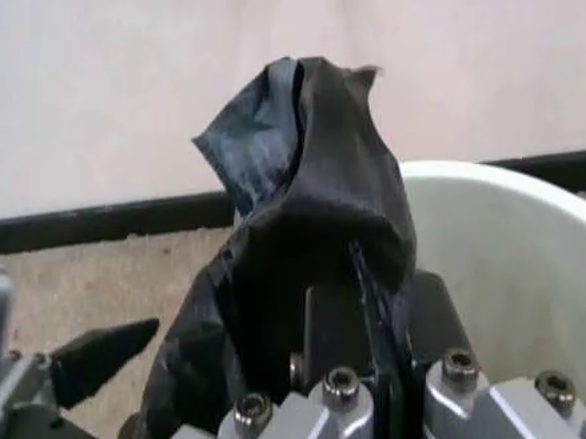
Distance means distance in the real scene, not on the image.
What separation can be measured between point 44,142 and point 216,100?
0.268 meters

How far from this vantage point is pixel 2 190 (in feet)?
2.296

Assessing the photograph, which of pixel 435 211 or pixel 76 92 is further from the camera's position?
pixel 76 92

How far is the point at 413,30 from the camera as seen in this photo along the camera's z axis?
488mm

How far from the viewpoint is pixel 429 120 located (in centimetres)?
54.2

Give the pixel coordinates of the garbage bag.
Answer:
[306,168]

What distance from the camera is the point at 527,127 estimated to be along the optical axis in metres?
0.526

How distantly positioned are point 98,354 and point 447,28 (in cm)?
42.8

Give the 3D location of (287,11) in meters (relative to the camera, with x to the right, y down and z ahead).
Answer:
(-0.005, -0.173, 0.499)

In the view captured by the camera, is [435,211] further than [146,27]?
No

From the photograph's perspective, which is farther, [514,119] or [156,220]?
[156,220]

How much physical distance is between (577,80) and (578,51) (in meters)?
0.028

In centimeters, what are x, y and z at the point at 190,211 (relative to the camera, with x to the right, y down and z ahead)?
(-15.6, -0.8, 67.6)

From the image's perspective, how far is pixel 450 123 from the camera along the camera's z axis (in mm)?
538

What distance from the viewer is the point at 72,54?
1.844 feet

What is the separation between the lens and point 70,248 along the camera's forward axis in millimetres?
746

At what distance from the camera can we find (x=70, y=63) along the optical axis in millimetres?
570

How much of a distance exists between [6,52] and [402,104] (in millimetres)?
499
